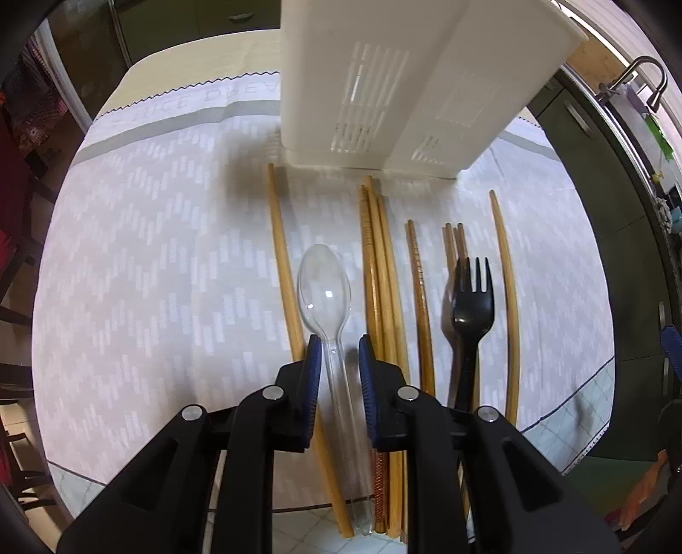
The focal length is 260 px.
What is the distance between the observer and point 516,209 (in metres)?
0.189

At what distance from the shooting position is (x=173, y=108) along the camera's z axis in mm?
166

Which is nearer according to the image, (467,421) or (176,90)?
(467,421)

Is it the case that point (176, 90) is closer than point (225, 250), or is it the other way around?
point (225, 250)

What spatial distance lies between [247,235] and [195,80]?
0.205 metres

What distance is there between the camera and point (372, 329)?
5.52 inches

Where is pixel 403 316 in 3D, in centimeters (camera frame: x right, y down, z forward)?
(3.6, 2.1, 14.5)

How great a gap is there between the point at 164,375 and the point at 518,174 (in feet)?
1.096

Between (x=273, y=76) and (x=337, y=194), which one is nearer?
(x=337, y=194)

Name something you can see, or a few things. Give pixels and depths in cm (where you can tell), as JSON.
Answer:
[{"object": "white holder", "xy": [397, 85], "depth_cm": 9.7}, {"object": "clear spoon", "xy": [326, 294]}]

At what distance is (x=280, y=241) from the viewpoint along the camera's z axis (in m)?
0.147

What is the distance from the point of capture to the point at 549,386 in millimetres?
150

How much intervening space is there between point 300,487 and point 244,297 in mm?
113

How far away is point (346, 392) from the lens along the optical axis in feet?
0.429

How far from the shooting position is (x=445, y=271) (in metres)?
0.159

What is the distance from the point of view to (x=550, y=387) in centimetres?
15.0

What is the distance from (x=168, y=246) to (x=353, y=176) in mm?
128

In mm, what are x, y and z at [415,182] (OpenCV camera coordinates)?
(55, -70, 174)
